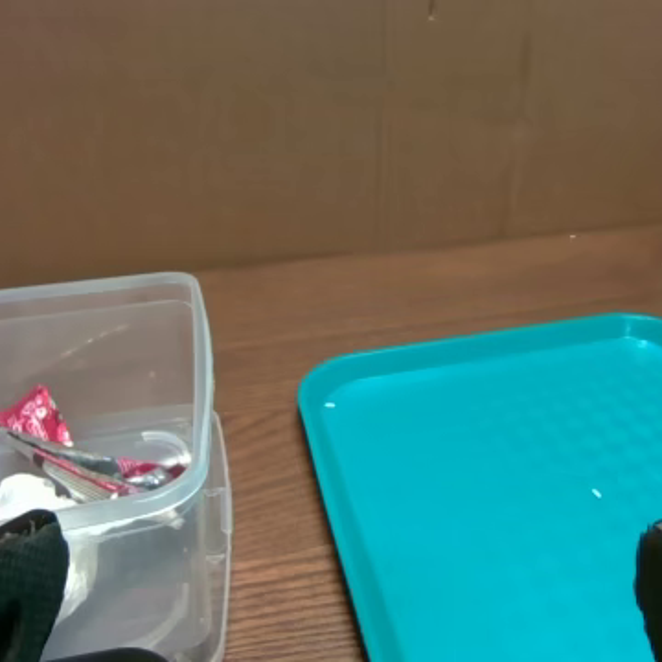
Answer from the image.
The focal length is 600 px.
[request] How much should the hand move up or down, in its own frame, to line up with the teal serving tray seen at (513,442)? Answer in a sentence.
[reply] The gripper should go 14.9 centimeters down.
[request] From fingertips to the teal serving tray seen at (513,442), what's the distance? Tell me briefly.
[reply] approx 29.0 centimeters
